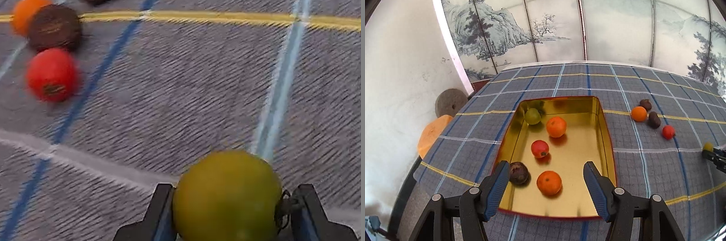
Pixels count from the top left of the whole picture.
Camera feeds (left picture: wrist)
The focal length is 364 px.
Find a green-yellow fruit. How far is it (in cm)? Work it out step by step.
Pixel: (224, 205)
Edges: (174, 200), (276, 210)
Span in the image = √((276 − 174)² + (210 − 200)²) = 102 px
True span ≈ 3.0 cm
Distance from the camera = focal length × true span / span in the image = 364 × 3.0 / 102 = 10.7 cm
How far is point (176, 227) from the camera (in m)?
0.106
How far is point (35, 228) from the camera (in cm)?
14.3
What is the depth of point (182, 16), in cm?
22.3
